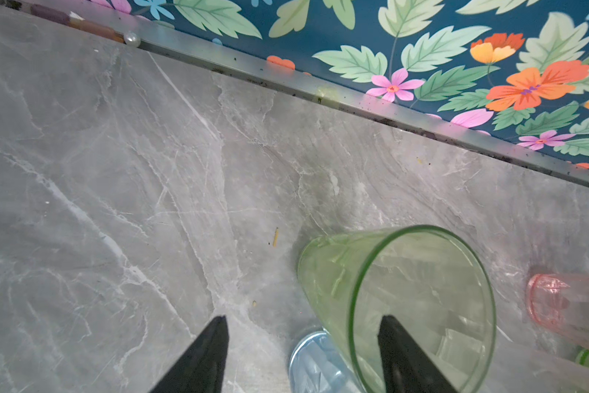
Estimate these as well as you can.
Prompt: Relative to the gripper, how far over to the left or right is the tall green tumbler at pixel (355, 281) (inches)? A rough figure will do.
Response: Right: 1 in

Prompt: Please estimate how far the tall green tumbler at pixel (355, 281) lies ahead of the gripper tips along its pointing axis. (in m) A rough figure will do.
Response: 0.02 m

